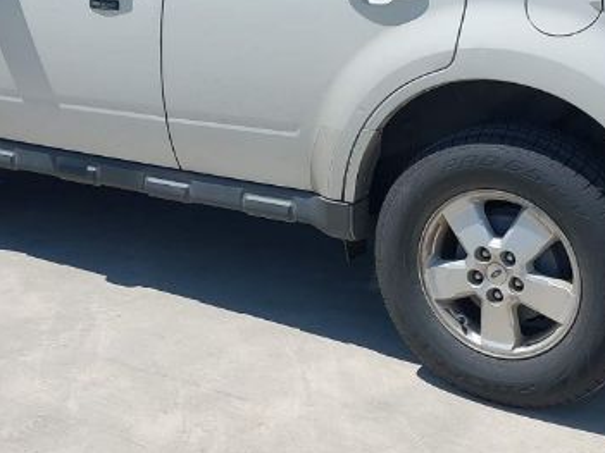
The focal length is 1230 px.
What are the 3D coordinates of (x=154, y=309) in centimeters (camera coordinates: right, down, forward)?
(-55, 30, 453)

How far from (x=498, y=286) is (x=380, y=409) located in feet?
1.72

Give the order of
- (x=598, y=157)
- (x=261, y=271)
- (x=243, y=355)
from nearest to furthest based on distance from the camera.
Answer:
1. (x=598, y=157)
2. (x=243, y=355)
3. (x=261, y=271)

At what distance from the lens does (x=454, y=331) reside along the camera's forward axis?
3783 mm

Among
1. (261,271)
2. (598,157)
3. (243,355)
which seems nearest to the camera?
(598,157)

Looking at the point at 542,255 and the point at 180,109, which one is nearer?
the point at 542,255

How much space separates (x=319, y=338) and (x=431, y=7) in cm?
129

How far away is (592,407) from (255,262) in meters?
1.69

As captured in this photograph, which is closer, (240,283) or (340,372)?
(340,372)

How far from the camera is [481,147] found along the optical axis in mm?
3597

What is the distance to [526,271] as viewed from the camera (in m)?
3.60

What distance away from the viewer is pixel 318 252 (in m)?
5.19

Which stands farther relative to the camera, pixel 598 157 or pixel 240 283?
pixel 240 283

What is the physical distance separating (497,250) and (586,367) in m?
0.42

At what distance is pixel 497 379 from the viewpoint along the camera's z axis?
372cm

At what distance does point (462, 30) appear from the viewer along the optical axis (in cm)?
353

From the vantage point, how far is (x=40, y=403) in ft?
12.3

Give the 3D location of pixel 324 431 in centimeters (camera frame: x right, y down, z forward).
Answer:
(7, 60, 363)

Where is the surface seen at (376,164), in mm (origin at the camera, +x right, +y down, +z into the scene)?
(243, -204, 4027)

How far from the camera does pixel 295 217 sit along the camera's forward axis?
408 centimetres

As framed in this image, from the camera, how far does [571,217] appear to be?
3.45m

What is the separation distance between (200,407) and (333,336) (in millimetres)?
722

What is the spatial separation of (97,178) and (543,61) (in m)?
1.89
